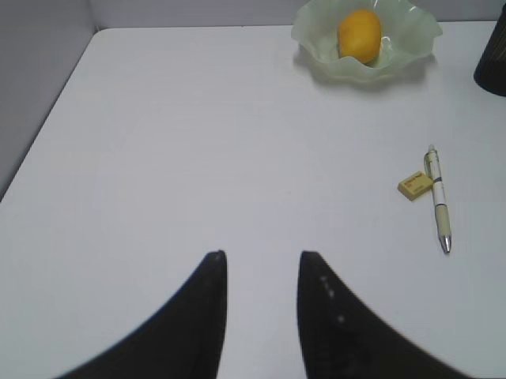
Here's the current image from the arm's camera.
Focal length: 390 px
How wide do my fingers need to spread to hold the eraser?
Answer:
It's about 23 millimeters across.
